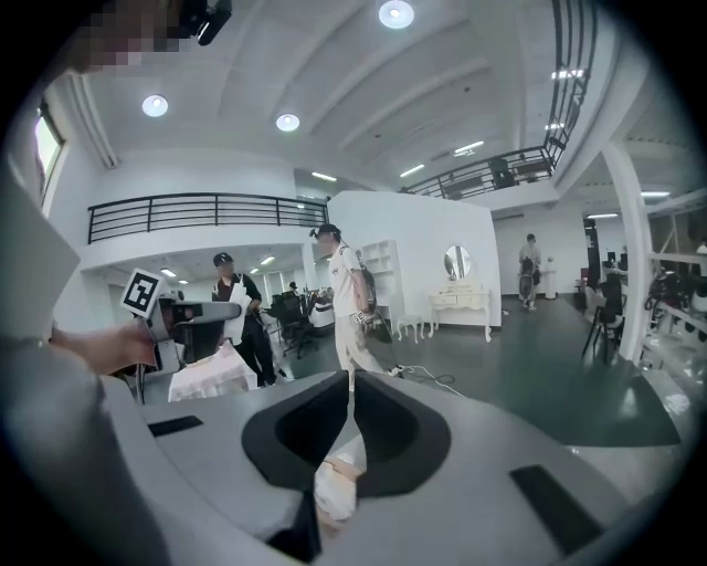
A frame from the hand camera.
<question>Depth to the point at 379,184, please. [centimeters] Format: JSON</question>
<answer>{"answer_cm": 654.7}</answer>
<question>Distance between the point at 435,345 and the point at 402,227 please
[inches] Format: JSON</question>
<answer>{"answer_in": 91.8}</answer>
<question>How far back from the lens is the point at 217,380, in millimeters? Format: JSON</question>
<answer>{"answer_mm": 902}</answer>
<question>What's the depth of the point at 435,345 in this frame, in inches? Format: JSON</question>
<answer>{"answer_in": 95.4}</answer>
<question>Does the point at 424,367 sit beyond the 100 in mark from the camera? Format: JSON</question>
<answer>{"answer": false}</answer>
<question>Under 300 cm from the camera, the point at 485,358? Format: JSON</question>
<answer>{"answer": true}</answer>
